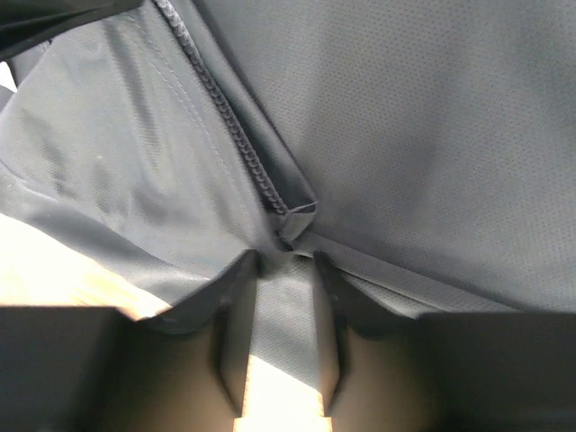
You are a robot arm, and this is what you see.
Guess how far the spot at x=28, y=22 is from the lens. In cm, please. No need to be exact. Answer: Close to 11 centimetres.
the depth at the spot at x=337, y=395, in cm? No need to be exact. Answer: Depth: 7 centimetres.
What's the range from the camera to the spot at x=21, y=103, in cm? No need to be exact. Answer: The spot at x=21, y=103 sits about 19 centimetres away.
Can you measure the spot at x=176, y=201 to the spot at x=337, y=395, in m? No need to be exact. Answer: Roughly 0.13 metres in a straight line.
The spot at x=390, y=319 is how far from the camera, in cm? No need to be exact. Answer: Maybe 8 centimetres.
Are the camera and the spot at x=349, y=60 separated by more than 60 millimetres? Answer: Yes.
